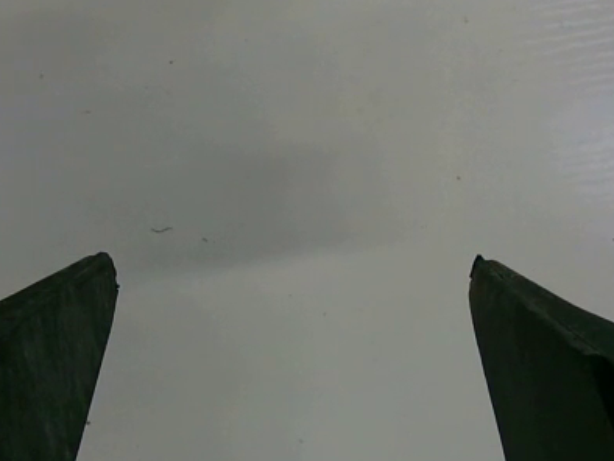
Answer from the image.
farther from viewpoint point (x=307, y=97) vs point (x=49, y=330) ... Point (x=307, y=97).
spatial distance point (x=522, y=310) to point (x=307, y=97) ... 6 inches.
point (x=373, y=42) distance from lens ... 9 inches.
measured depth of point (x=471, y=189) ... 10 inches.
point (x=522, y=310) depth estimate ... 4 inches.
